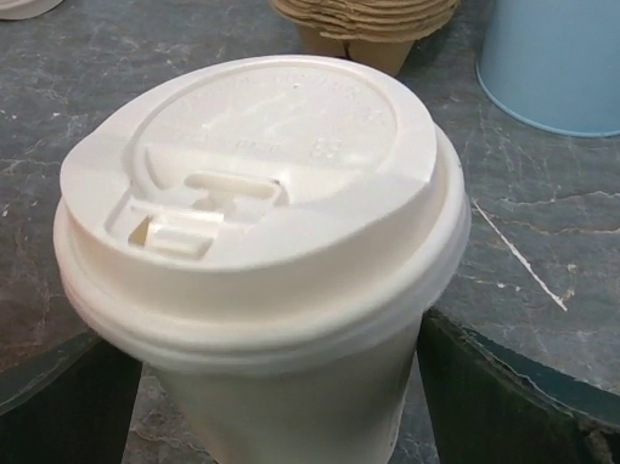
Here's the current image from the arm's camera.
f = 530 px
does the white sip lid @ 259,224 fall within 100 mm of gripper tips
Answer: yes
